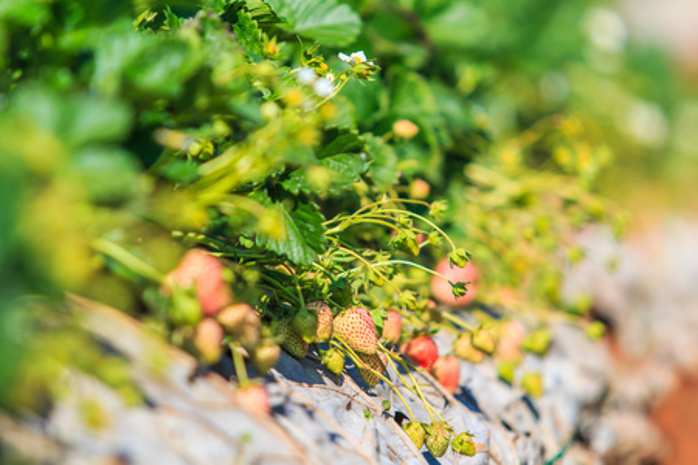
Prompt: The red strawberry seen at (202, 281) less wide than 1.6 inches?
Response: Yep

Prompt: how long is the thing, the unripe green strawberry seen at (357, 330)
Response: 1.1 inches

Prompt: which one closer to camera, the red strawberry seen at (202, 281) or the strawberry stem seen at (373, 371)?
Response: The red strawberry

